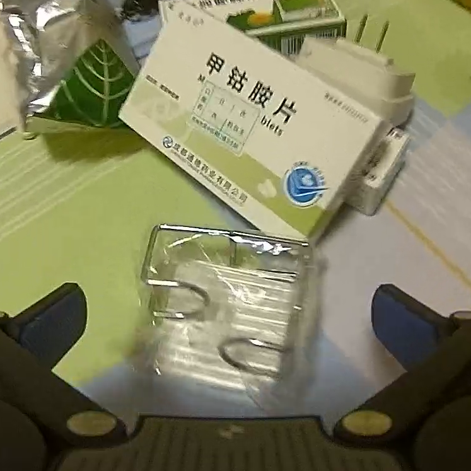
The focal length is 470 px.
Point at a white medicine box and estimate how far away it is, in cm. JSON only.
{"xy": [253, 132], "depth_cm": 21.0}
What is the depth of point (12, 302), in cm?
21.8
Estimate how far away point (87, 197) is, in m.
0.25
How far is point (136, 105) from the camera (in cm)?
23.5
